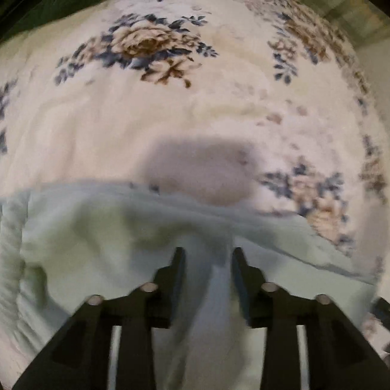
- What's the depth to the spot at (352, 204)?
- Approx. 249 mm
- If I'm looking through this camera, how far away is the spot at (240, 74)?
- Approx. 224 mm
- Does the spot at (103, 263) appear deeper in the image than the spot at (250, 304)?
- Yes
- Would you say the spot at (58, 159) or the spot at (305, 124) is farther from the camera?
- The spot at (305, 124)
